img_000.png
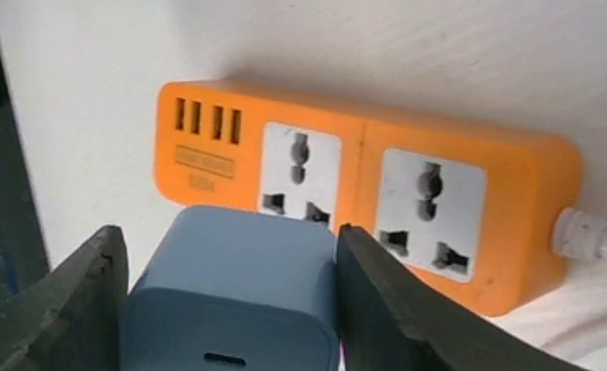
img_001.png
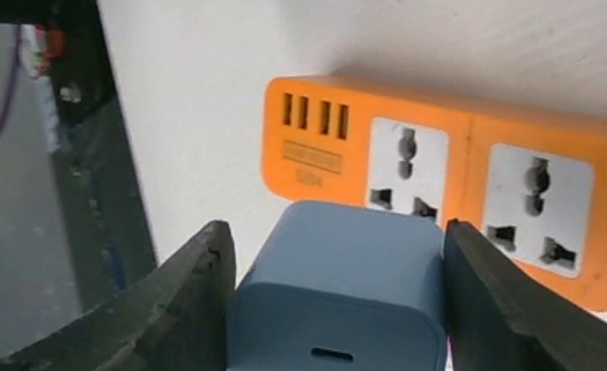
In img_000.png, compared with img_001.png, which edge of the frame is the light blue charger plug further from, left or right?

Right

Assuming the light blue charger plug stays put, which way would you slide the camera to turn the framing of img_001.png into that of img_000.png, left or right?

Right

